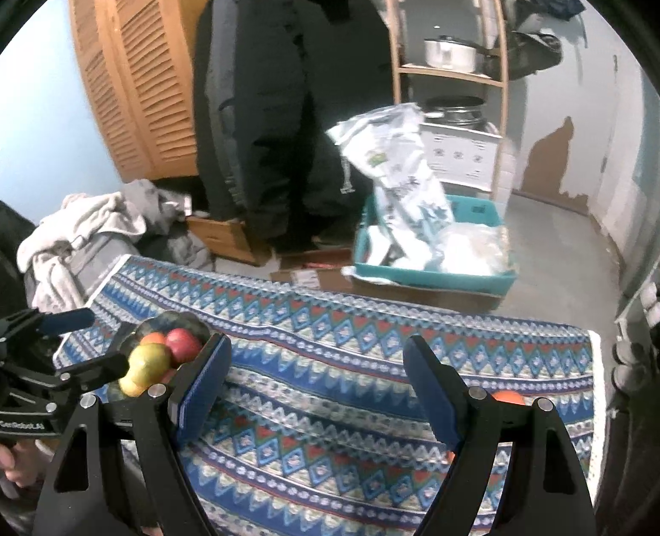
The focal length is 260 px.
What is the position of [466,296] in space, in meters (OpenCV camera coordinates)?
(0.290, 0.059, 0.502)

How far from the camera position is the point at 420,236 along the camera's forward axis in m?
0.548

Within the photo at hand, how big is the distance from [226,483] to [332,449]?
0.487 feet

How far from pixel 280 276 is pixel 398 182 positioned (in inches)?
17.74

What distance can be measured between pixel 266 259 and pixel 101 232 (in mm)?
654

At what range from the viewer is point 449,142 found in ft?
1.869

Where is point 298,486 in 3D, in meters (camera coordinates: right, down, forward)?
(-0.036, 0.274, 0.244)

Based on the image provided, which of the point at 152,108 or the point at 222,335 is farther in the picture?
the point at 152,108

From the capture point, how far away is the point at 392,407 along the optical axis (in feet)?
1.048

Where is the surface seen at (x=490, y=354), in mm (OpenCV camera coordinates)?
(249, 132, 335)

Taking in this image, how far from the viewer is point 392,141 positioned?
516 mm

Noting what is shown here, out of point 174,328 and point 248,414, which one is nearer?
point 248,414

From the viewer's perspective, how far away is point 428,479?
237 mm

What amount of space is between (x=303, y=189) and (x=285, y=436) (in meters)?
0.580

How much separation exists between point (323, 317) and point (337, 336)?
0.128ft

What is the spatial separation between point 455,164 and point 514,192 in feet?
3.467

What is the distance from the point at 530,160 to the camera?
3.605 feet

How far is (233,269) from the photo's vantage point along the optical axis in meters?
1.068

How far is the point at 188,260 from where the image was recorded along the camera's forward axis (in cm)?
97.6

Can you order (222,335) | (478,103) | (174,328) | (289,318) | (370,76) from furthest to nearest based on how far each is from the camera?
(478,103), (370,76), (174,328), (289,318), (222,335)

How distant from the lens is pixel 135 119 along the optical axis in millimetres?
664

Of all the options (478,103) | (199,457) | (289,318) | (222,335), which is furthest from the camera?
(478,103)

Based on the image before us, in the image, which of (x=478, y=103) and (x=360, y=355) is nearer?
(x=360, y=355)
